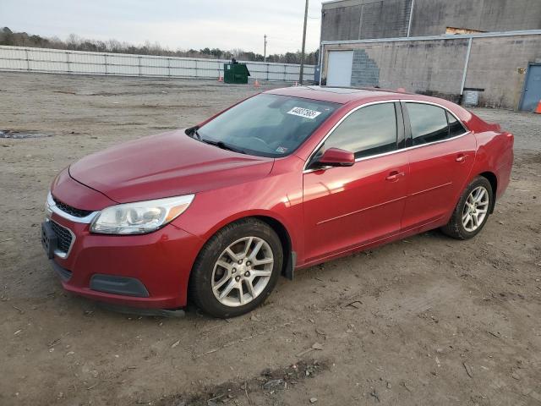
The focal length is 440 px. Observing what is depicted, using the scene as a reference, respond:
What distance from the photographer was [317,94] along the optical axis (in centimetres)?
409

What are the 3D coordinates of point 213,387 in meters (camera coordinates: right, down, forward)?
(-0.33, 1.06, 2.52)

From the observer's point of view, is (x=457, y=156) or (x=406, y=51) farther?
(x=406, y=51)

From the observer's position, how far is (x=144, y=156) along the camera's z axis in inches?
136

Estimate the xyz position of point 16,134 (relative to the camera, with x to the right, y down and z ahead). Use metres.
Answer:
(-5.84, -1.59, 10.12)

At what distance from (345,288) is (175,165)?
172 cm

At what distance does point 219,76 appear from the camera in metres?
46.2

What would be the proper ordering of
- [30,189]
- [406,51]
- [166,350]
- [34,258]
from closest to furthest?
[166,350] → [34,258] → [30,189] → [406,51]

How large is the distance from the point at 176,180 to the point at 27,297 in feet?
4.97

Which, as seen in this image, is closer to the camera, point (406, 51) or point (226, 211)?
point (226, 211)

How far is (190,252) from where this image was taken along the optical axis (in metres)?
2.80

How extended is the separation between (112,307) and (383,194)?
2.31 m

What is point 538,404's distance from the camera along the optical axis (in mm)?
2510

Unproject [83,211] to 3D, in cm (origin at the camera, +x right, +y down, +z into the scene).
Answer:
(-120, 5, 283)

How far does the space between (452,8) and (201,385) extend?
163 ft

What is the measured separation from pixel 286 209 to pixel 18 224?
314cm

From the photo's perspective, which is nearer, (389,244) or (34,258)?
(34,258)

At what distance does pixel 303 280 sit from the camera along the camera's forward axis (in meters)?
3.79

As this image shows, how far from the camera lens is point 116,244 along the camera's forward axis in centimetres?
271

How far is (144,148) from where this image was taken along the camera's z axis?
3.69m

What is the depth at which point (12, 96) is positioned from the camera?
18.7 m

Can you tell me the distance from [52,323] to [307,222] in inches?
75.6

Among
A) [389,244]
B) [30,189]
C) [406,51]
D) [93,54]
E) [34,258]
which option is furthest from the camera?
[93,54]
